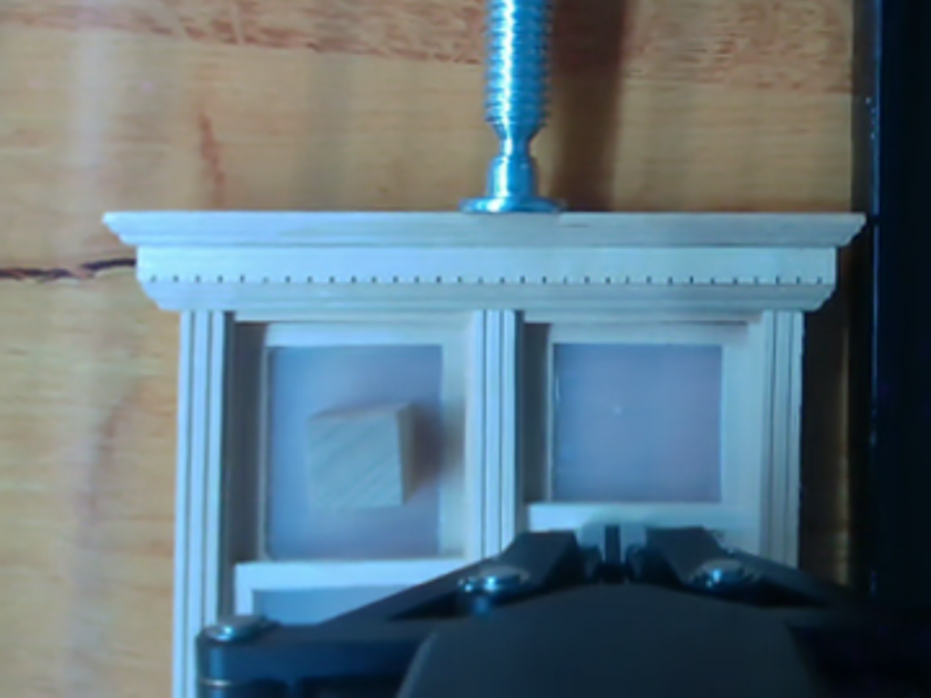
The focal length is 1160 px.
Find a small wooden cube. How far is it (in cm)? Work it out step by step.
Position in the image: (360, 453)
Edges: (309, 461), (412, 455)
Apparent size = √((412 - 309)² + (461 - 455)²) = 103 px
Physical size ≈ 2.2 cm
Depth = focal length · physical size / apparent size = 1160 · 2.2 / 103 = 24.8 cm
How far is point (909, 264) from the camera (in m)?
0.263
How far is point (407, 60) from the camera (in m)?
0.273
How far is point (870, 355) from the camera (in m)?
0.264
